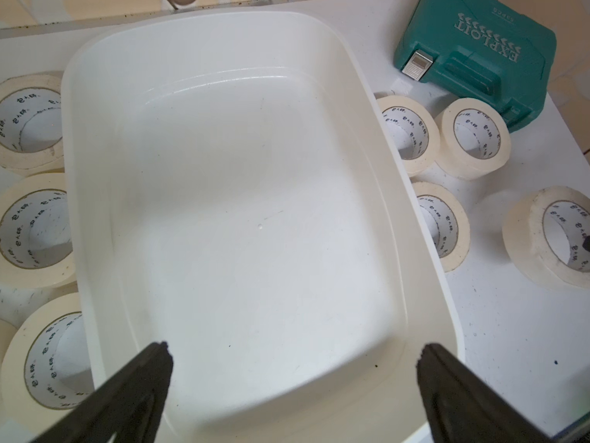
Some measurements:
Question: sideways offset the masking-tape roll at pixel (16, 122) vs gripper
Tell me briefly.
Answer: Just about 34.3 centimetres to the left.

Question: tcp to the masking-tape roll at pixel (16, 122) along the approach axis, how far
Tell me briefly.
Answer: Close to 26.8 centimetres.

